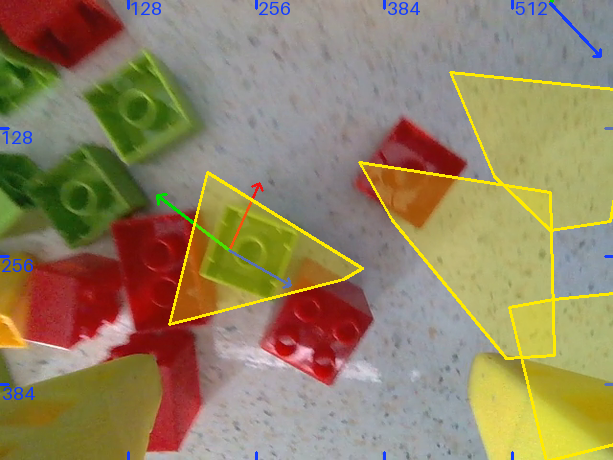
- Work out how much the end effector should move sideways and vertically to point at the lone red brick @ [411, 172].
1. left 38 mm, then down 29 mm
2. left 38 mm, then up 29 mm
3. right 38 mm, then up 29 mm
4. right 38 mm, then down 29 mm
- 3
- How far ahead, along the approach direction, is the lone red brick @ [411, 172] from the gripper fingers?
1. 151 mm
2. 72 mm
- 2
